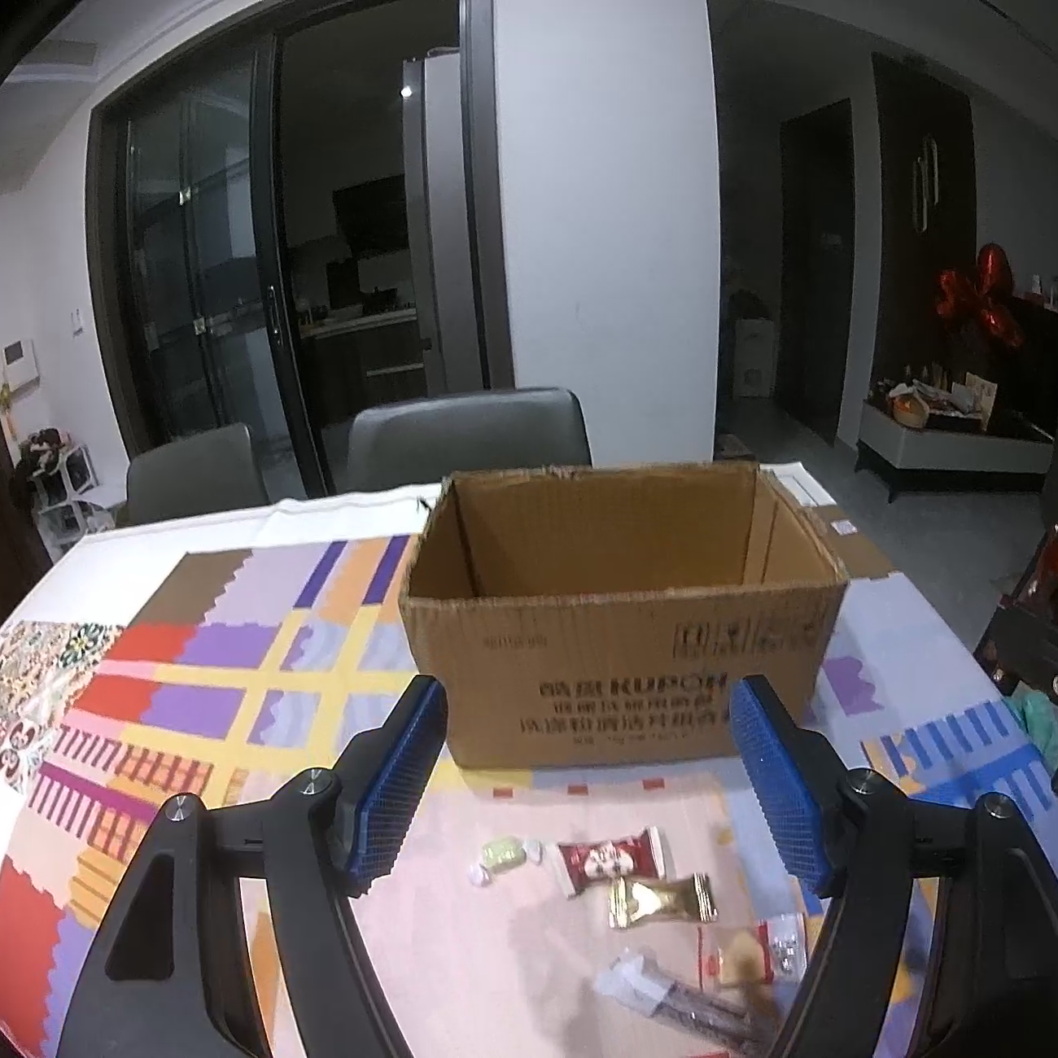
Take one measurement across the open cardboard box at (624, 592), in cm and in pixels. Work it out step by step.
Real span ~ 20.1 cm
Edges: (619, 469), (632, 762)
Span in pixels = sqrt((632 - 619)**2 + (762 - 469)**2) = 293 px
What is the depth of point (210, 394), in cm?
134.2
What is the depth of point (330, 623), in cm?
44.9
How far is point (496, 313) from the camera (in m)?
1.241
